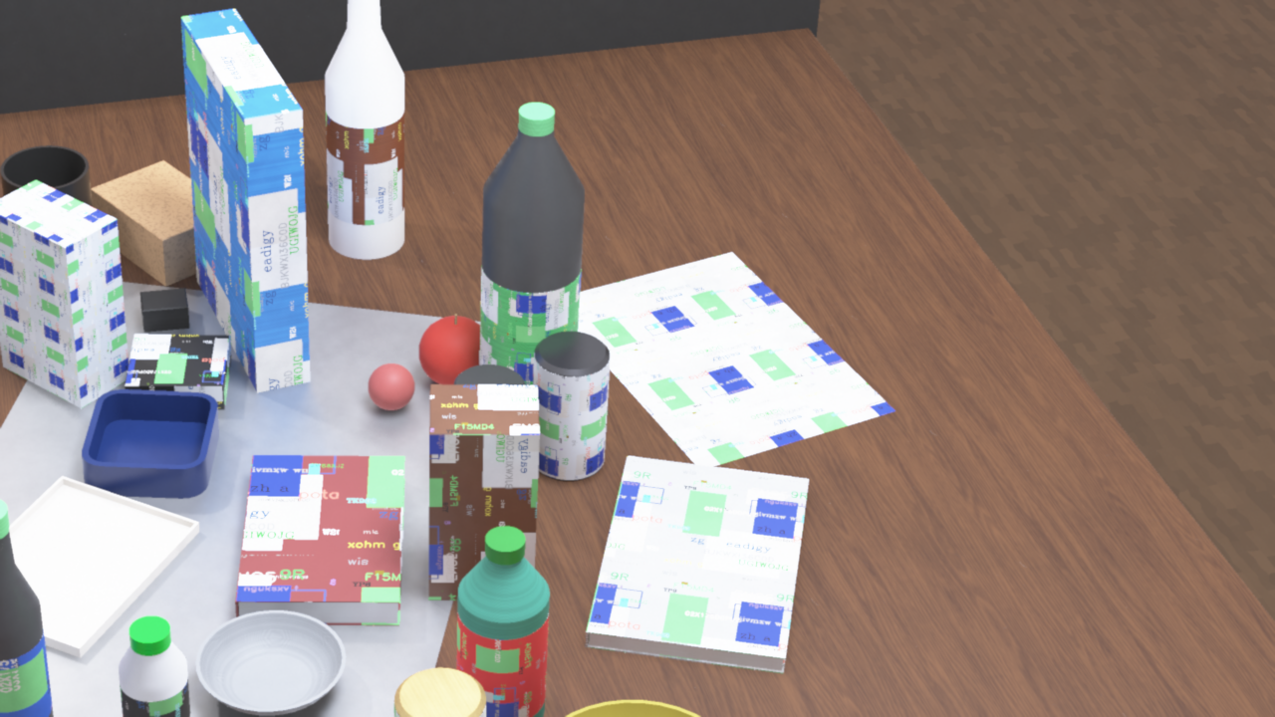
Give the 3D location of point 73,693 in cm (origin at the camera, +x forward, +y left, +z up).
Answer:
(190.5, 44.1, -26.2)

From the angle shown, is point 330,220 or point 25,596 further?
point 330,220

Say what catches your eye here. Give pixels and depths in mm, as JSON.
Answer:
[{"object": "bottle", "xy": [505, 626], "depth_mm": 1823}]

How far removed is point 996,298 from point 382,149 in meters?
0.625

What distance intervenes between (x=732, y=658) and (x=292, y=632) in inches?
13.96

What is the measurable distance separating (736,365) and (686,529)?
0.897 ft

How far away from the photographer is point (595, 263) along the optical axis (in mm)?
2446

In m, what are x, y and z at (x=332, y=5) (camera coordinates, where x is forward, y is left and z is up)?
(2.671, 0.334, 0.387)

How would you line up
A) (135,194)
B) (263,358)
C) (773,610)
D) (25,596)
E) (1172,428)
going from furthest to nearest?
1. (1172,428)
2. (135,194)
3. (263,358)
4. (773,610)
5. (25,596)

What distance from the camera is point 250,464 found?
7.057 ft

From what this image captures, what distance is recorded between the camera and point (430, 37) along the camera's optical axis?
273.2 cm

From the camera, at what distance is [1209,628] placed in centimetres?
204.1

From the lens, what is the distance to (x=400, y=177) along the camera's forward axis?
2403 millimetres

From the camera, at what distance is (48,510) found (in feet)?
6.824

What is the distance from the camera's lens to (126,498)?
2087 millimetres

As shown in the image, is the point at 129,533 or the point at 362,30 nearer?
the point at 129,533

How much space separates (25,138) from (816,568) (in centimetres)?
103.2

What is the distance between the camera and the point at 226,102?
6.946ft
